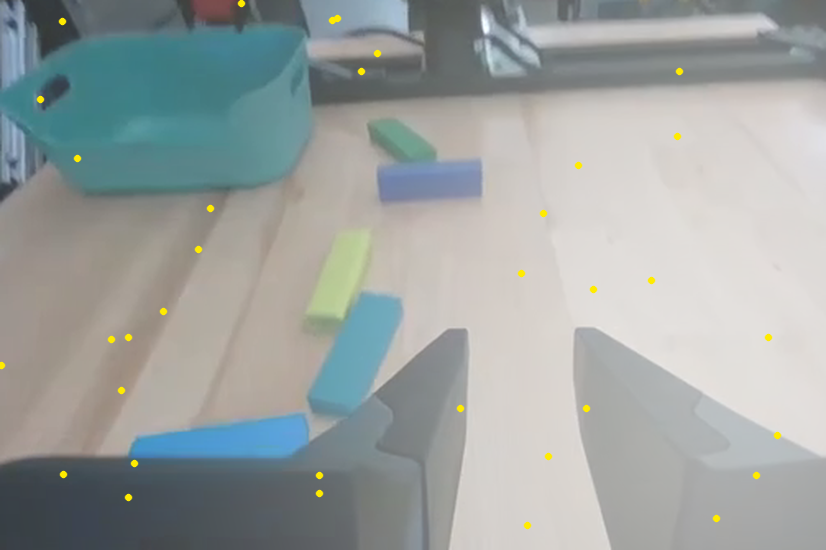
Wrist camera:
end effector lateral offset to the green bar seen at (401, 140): Left: 7cm.
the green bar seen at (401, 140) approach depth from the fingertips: 34cm.
